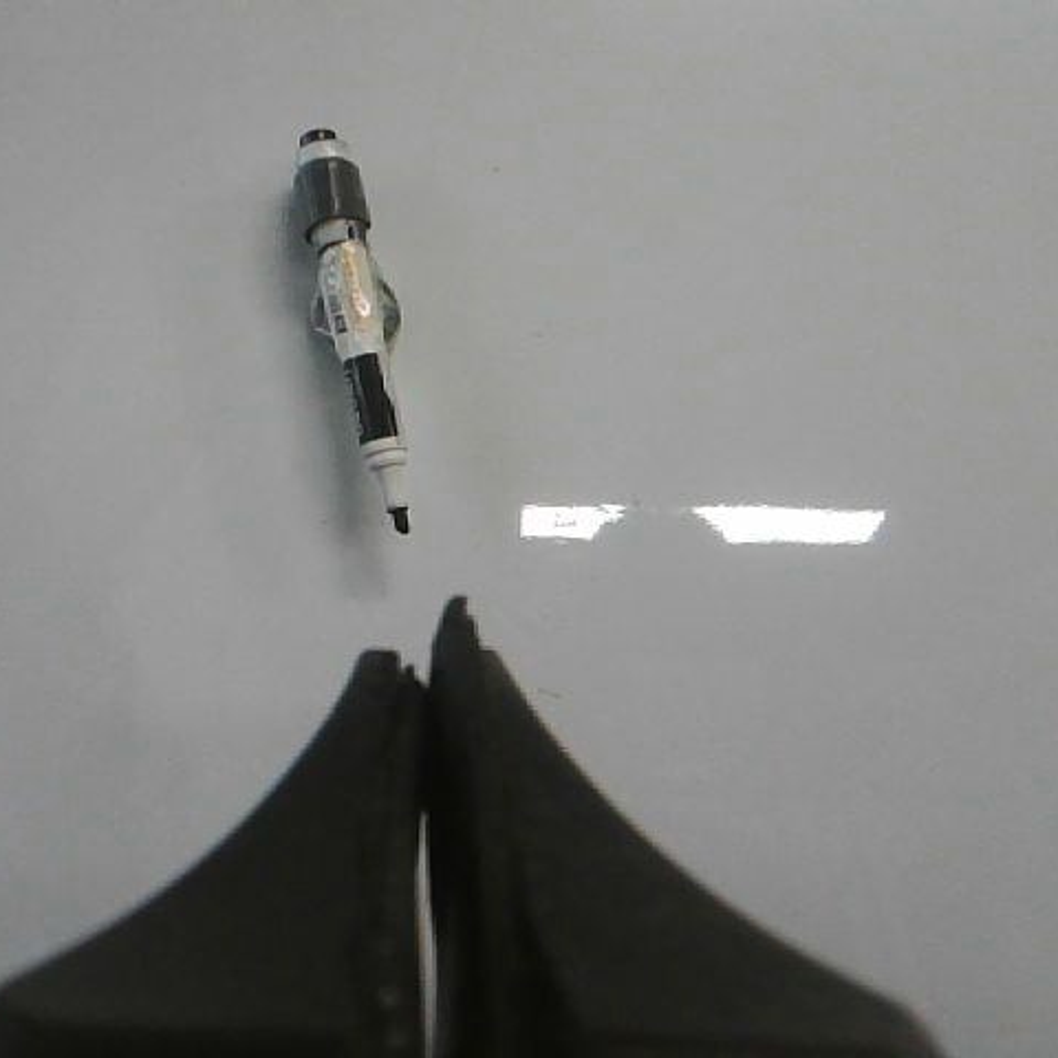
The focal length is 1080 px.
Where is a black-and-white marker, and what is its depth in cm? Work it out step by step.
Pixel: (355, 320)
Endpoints: (302, 134), (404, 479)
Span in pixels = sqrt((404 - 302)^2 + (479 - 134)^2) = 360 px
Physical span: about 12.3 cm
Distance = focal length * physical span / span in pixels = 1080 * 12.3 / 360 = 36.9 cm
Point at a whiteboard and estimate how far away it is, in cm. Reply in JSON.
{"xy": [873, 245], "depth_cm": 37.8}
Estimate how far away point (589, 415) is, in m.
0.373
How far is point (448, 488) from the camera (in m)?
0.371
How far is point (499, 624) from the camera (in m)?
0.364
